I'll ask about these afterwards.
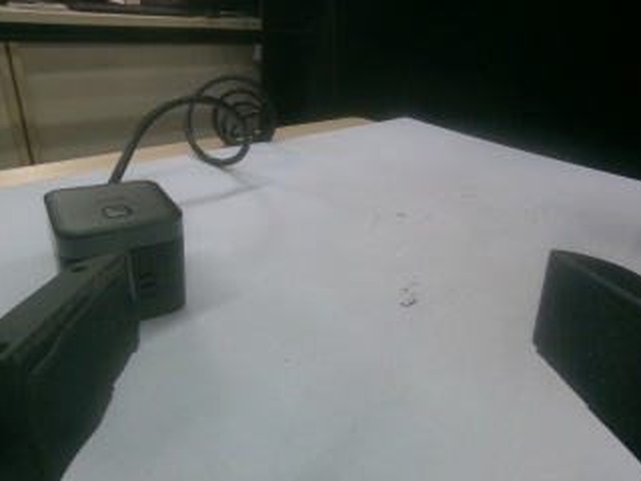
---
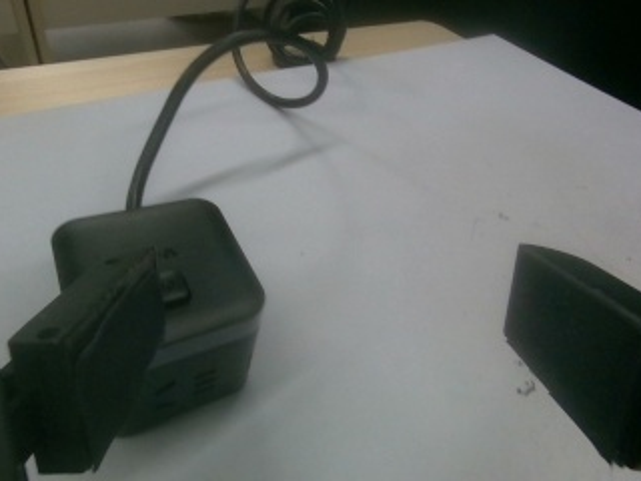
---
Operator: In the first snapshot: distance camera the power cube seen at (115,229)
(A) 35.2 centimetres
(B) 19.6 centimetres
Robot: B
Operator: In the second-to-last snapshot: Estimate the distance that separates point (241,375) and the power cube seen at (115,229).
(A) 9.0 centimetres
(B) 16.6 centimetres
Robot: A
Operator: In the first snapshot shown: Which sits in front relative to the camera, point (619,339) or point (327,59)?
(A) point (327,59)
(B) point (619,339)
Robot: B
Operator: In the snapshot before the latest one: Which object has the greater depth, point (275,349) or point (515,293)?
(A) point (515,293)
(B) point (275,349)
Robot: A
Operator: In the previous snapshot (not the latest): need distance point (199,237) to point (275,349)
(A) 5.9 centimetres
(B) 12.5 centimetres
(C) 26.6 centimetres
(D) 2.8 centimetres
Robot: B
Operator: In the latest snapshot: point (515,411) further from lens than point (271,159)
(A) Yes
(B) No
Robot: B
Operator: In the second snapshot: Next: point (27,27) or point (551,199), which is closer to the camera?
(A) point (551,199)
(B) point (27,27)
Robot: A
